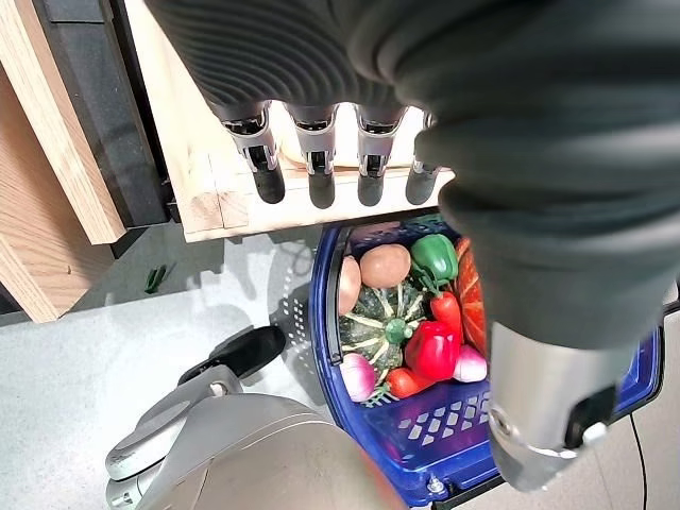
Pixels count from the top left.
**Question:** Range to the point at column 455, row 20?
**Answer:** 4.5cm

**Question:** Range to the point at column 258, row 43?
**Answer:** 6.6cm

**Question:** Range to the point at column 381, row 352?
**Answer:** 51.8cm

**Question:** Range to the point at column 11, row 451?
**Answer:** 55.8cm

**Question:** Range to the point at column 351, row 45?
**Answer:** 6.0cm

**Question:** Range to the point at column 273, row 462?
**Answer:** 15.0cm

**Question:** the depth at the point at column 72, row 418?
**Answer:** 58.3cm

